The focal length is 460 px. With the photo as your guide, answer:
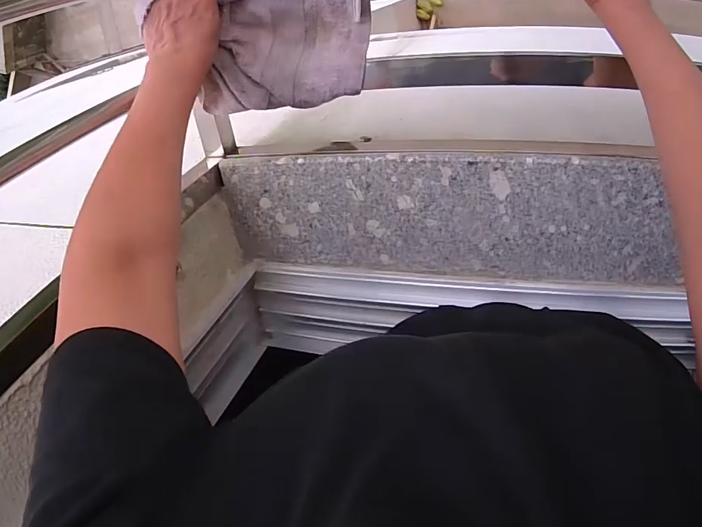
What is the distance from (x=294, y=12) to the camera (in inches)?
16.04

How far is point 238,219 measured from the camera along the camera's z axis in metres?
0.55

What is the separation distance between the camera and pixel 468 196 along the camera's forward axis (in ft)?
1.46

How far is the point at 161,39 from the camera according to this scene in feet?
1.21

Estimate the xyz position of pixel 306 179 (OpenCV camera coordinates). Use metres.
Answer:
(-0.047, -0.090, 0.488)

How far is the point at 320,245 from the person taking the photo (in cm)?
52.9

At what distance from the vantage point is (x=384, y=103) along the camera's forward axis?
0.67m

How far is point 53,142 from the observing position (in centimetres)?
30.3

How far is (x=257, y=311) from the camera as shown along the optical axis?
58.4 centimetres

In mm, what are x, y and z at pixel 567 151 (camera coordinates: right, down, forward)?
(208, -99, 393)

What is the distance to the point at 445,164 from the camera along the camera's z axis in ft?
1.43

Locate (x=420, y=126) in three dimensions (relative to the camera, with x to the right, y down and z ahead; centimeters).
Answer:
(10.2, -18.9, 62.7)
